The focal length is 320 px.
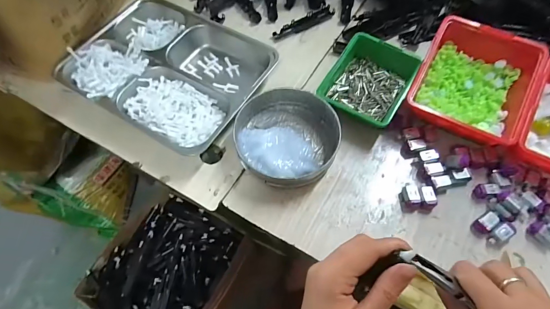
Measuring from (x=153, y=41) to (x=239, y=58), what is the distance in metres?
0.15

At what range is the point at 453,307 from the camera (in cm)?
23.9

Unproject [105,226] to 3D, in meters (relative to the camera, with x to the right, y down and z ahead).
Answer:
(-0.565, 0.242, 1.068)

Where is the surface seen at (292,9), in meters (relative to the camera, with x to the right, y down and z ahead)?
(0.034, -0.269, 0.597)

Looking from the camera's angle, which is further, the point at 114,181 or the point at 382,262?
the point at 114,181

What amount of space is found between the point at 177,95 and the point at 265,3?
26.7cm

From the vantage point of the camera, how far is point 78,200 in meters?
1.04

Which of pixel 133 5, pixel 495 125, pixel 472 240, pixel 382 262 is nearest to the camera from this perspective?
pixel 382 262

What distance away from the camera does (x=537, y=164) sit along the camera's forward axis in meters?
0.40

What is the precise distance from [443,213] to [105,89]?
1.599 feet

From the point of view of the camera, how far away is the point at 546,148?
1.381 feet

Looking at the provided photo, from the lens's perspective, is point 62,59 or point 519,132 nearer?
point 519,132

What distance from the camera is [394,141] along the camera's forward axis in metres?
0.46

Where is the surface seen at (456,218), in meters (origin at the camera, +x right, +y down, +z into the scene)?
(0.230, 0.082, 0.395)

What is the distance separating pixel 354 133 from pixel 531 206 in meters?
0.24

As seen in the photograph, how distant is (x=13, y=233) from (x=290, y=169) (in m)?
1.46

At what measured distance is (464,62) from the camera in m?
0.47

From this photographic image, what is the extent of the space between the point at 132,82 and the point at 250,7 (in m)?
0.27

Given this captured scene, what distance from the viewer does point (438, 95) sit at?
1.489 feet

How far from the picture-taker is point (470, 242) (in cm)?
38.2

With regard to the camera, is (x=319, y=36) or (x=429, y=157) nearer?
(x=429, y=157)

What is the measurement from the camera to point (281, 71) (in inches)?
20.95

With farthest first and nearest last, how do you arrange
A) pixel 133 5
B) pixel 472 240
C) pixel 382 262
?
pixel 133 5 → pixel 472 240 → pixel 382 262
